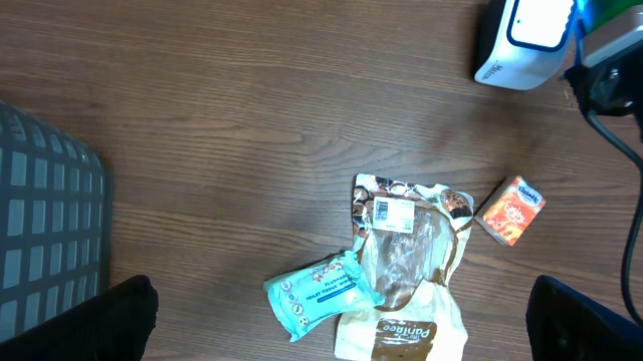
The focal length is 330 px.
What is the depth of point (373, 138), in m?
0.429
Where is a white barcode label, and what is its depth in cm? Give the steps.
Position in the image: (394, 211)
Edges: (373, 213), (413, 217)
Apparent span = √((413 − 373)² + (217 − 213)²) = 40 px
Real span ≈ 4.9 cm
Distance from the camera = focal length × real span / apparent span = 330 × 4.9 / 40 = 40.4 cm
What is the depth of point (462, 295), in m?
0.418
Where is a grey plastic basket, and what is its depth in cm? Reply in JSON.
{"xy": [56, 184], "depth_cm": 28.5}
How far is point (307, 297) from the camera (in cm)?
37.6
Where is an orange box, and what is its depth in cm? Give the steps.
Position in the image: (505, 216)
Edges: (490, 234), (531, 187)
Apparent span = √((531 − 490)² + (234 − 187)²) = 62 px
Real span ≈ 7.8 cm
Distance from the camera = focal length × real span / apparent span = 330 × 7.8 / 62 = 41.5 cm
